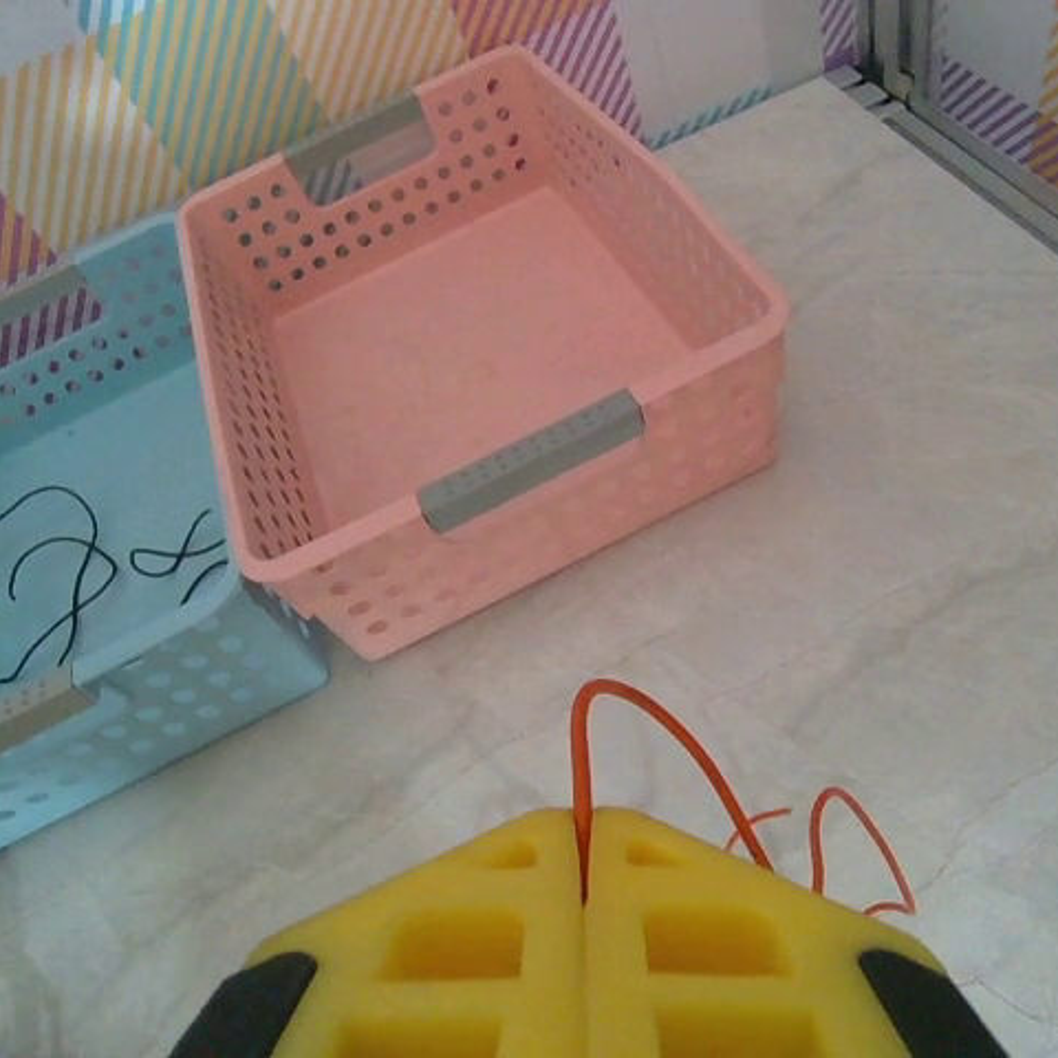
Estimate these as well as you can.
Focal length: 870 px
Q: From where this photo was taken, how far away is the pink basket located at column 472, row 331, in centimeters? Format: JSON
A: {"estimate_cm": 46.2}
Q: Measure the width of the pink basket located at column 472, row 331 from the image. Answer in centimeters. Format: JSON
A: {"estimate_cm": 21.1}
